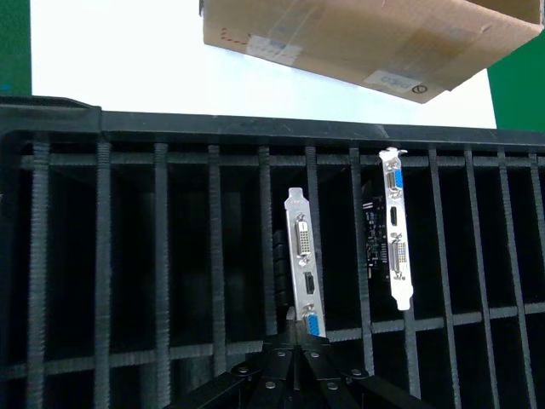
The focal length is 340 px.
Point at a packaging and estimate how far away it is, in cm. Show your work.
Pixel: (411, 50)
Edges: (238, 51), (512, 51)
Size in pixels = 512 - 238 = 274 px
Physical size ≈ 29.4 cm
Depth = focal length * physical size / size in pixels = 340 * 29.4 / 274 = 36.5 cm
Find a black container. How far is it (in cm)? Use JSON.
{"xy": [86, 215], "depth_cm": 26.5}
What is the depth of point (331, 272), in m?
0.306
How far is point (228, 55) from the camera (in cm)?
40.5
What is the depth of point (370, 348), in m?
0.265
